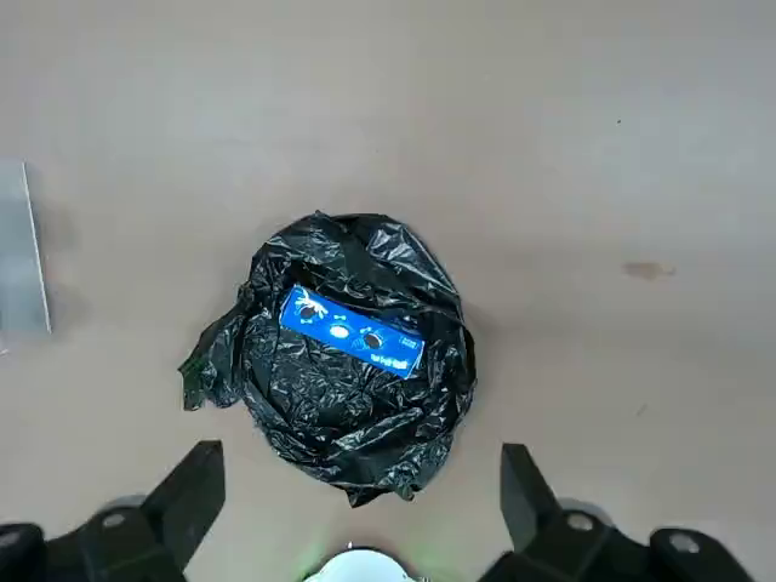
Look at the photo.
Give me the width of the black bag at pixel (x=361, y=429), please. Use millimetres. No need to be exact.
331 millimeters
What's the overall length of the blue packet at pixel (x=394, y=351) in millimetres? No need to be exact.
179 millimeters
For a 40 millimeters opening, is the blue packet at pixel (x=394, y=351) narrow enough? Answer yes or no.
no
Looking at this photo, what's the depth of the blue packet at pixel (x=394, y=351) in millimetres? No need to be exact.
585 millimeters
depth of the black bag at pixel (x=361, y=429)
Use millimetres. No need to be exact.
655 millimeters
